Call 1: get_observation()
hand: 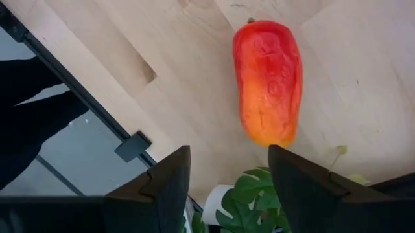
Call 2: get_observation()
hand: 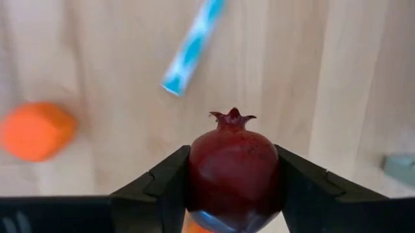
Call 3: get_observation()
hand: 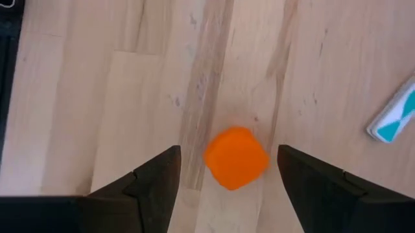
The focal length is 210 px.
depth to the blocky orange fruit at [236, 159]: 0.13 meters
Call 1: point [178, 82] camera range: 0.23 meters
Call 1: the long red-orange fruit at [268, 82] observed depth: 0.16 meters
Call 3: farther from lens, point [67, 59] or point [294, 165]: point [67, 59]
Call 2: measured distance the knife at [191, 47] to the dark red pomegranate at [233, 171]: 0.10 meters
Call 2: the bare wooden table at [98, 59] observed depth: 0.16 meters
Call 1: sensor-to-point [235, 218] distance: 0.21 meters
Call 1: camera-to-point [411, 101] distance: 0.19 meters
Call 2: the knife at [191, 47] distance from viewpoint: 0.15 meters
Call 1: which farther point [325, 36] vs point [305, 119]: point [305, 119]
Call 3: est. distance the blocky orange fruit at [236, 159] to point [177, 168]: 0.05 meters
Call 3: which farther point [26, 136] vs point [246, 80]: point [26, 136]
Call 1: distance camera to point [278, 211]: 0.20 meters
